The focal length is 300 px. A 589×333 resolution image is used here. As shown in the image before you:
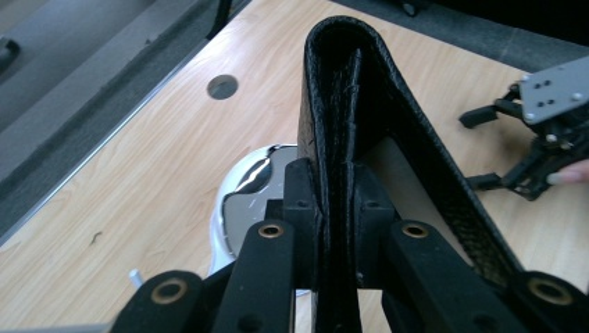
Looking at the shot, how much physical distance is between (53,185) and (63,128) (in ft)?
0.83

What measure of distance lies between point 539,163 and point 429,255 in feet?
1.10

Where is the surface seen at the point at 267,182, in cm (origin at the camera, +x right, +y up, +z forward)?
(-2.4, -1.4, 26.7)

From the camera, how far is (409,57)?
0.46 m

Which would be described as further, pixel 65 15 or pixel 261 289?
pixel 65 15

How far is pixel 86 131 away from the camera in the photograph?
1.22 m

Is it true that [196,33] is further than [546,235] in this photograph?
Yes

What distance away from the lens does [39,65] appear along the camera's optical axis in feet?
4.55

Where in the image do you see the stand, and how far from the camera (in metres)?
(243, 201), 0.265 metres

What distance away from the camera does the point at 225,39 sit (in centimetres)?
51.0

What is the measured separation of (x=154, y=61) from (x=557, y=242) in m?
1.48

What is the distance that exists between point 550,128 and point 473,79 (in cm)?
17.4

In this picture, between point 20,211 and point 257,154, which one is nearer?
point 257,154

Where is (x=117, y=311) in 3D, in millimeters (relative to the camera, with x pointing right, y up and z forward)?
(-202, -165, 341)

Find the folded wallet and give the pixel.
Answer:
[361, 89]

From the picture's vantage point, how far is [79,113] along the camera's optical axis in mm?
1257

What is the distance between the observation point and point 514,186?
317 mm

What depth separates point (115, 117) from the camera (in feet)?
4.06

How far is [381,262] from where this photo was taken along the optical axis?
78mm
